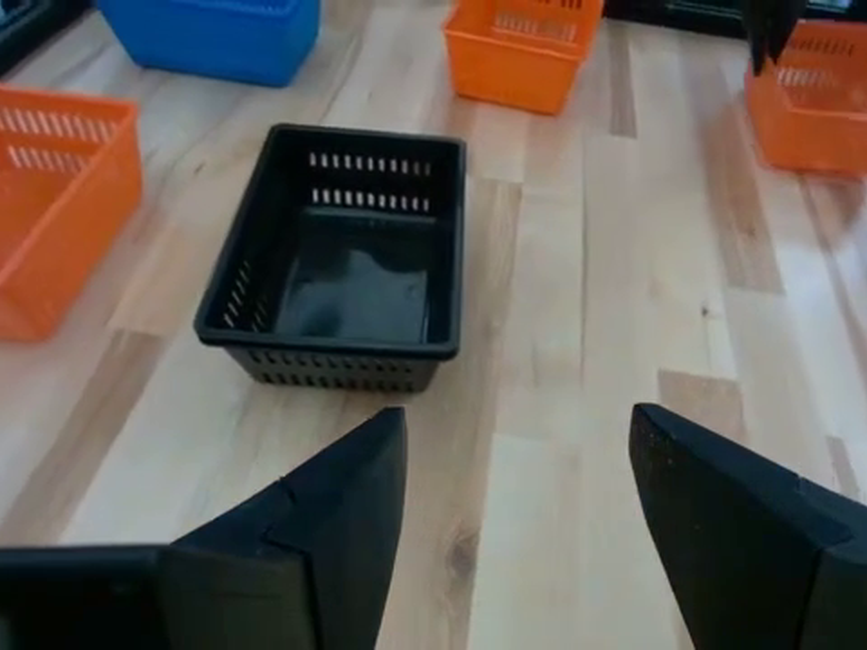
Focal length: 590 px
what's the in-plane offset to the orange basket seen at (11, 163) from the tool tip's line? 298 millimetres left, 30 millimetres up
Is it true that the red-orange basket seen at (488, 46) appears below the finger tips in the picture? no
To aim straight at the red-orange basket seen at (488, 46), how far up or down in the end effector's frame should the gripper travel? 107 millimetres up
